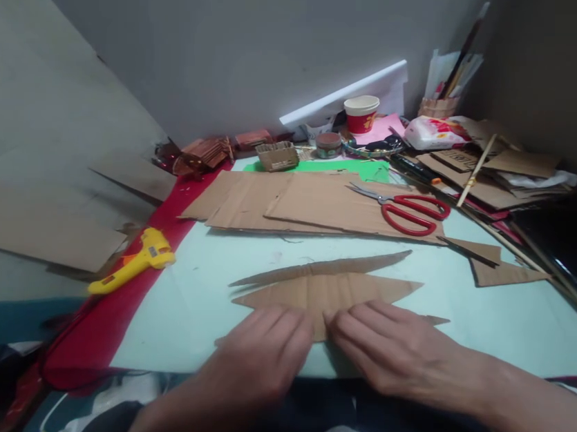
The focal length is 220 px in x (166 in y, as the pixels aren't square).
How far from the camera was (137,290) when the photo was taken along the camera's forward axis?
331mm

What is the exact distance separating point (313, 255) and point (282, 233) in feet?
0.210

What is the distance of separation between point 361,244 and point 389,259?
51 mm

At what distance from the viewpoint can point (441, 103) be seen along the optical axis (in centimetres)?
39.4

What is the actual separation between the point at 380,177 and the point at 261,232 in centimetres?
26.6

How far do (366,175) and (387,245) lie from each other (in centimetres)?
19.5

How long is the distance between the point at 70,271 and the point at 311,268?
4.652 ft

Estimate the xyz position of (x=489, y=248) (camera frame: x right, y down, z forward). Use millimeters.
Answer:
(259, 56, 259)

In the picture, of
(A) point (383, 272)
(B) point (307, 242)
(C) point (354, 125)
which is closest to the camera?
(A) point (383, 272)

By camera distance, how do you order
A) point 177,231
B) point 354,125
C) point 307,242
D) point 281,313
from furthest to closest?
1. point 354,125
2. point 177,231
3. point 307,242
4. point 281,313

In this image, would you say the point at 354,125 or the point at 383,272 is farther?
the point at 354,125

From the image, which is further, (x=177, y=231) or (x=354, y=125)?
(x=354, y=125)

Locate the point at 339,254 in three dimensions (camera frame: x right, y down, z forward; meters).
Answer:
(0.072, 0.073, 0.305)

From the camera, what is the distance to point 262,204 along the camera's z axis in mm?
371

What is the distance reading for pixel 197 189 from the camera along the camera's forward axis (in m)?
0.507

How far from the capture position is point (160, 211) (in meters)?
0.471

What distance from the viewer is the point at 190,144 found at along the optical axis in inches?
20.15

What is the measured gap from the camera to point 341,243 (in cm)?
31.6

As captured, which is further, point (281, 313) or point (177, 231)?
point (177, 231)

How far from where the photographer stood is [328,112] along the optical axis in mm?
479

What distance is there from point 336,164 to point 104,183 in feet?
4.619

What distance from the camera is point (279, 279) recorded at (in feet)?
0.928

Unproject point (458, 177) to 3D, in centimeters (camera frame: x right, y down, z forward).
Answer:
(27.6, -8.2, 32.1)
